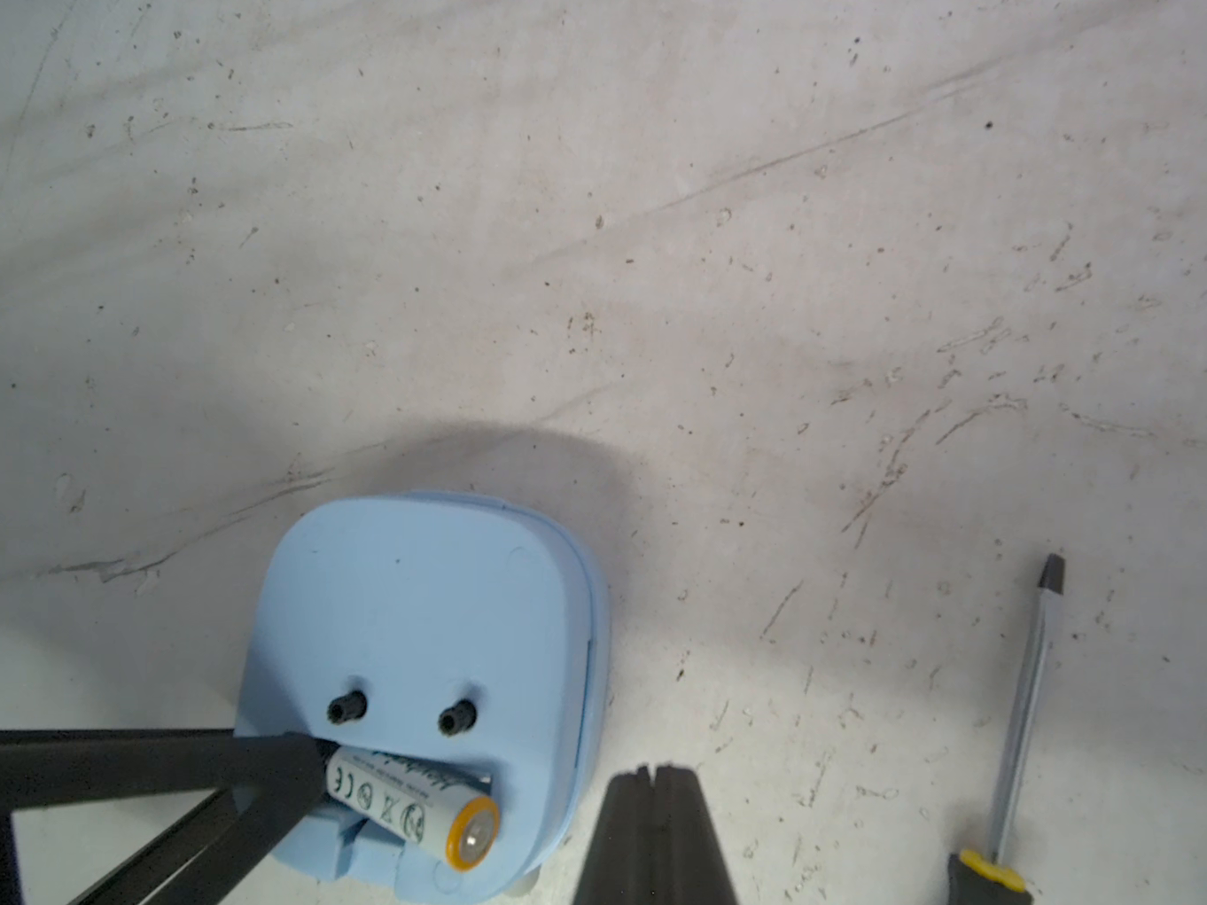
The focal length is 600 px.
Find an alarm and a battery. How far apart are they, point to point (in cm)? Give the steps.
Alarm: pixel (432, 618), depth ≈ 14.9 cm
Battery: pixel (409, 807), depth ≈ 13.8 cm
Difference in the image plane ≈ 3.8 cm
Depth difference = 14.9 − 13.8 = 1.1 cm
Straight-line distance = √(difference in the image plane² + depth difference²) = √(3.8² + 1.1²) = 4.0 cm
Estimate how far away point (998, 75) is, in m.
0.186
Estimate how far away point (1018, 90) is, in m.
0.184
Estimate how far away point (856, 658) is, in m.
0.167
